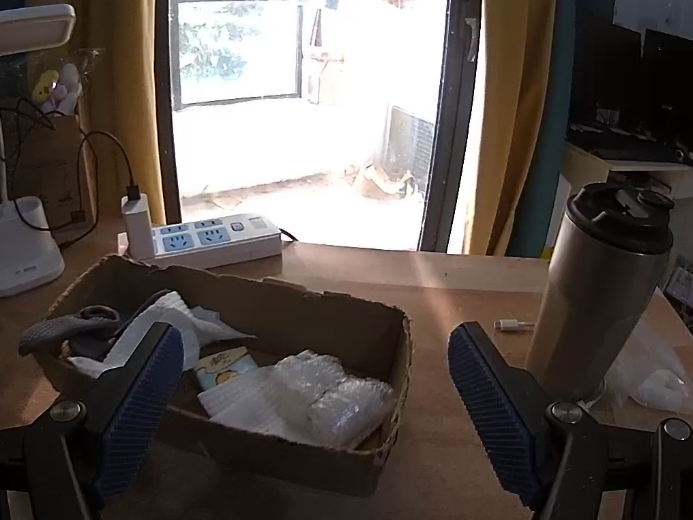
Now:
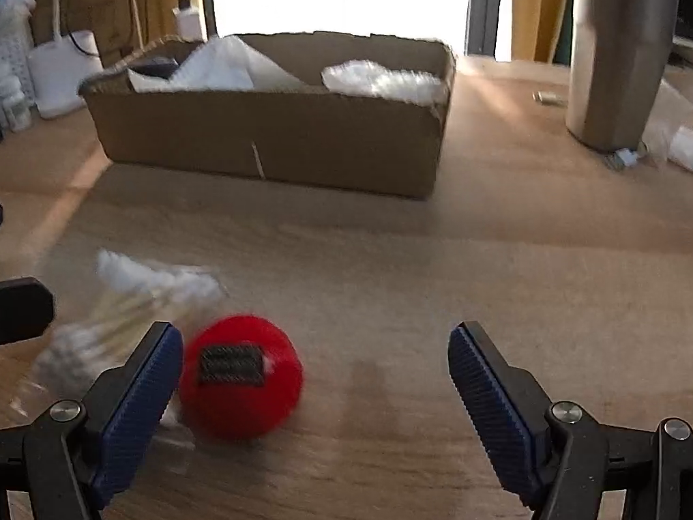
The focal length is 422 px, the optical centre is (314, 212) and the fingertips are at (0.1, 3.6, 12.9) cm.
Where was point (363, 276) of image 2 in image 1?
out of view
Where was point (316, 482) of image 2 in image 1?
out of view
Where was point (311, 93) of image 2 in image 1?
[254, 430]
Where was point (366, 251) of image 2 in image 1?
out of view
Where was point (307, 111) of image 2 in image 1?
[250, 443]
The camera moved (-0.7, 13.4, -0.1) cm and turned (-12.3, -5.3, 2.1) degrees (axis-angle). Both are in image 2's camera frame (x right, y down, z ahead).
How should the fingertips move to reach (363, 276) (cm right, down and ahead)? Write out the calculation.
In image 1: out of view, so can't triangulate
Estimated depth ≈ 20.8 cm
Right of the camera = (x - centre x) * depth / focal length = (363 - 314) * 20.8 / 422 = 2.4 cm
Down from the camera = (y - centre y) * depth / focal length = (276 - 212) * 20.8 / 422 = 3.2 cm
Offset = (right, down, depth) - fingertips = (2.4, 3.2, 20.8) - (0.1, 3.6, 12.9) = (2.3, -0.4, 7.9) cm
Between the fingers? no
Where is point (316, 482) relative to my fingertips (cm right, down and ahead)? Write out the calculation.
In image 1: out of view, so can't triangulate
Estimated depth ≈ 12.8 cm
Right of the camera ≈ 0.1 cm
Down from the camera ≈ 9.6 cm
Offset = (right, down, depth) - fingertips = (0.1, 9.6, 12.8) - (0.1, 3.6, 12.9) = (0.0, 6.0, -0.1) cm
Between the fingers? no
